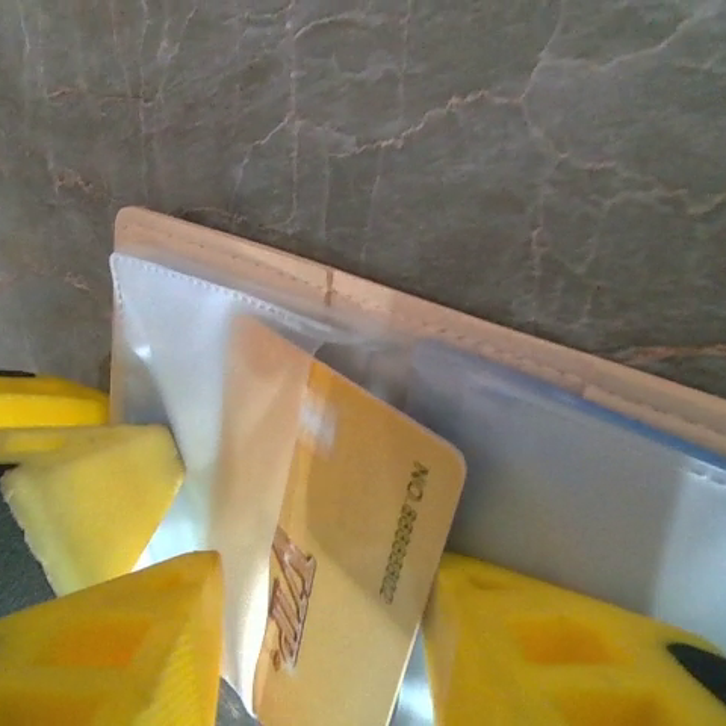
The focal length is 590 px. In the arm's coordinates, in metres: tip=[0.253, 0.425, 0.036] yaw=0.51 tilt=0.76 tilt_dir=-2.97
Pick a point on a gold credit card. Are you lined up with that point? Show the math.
Gold credit card: pixel (374, 484)
Spot straight below the gripper: (341, 571)
Offset right in the picture ≈ 0.005 m
Offset up in the picture ≈ 0.018 m
Picture right, in the arm's axes = (cos(yaw), sin(yaw)) = (cos(0.51), sin(0.51)) = (0.873, 0.488)
Picture up, in the arm's axes = (-sin(yaw), cos(yaw)) = (-0.488, 0.873)
Move = offset right × picture right + offset up × picture up = 0.005 × (0.873, 0.488) + 0.018 × (-0.488, 0.873) = (-0.004, 0.018) m
New position = tip + move = (0.253, 0.425) + (-0.004, 0.018) = (0.249, 0.443) m
Length of the move = √((-0.004)² + 0.018²) = 0.018 m
Lined up (within 0.02 m)? 0.018 < 0.02, so yes
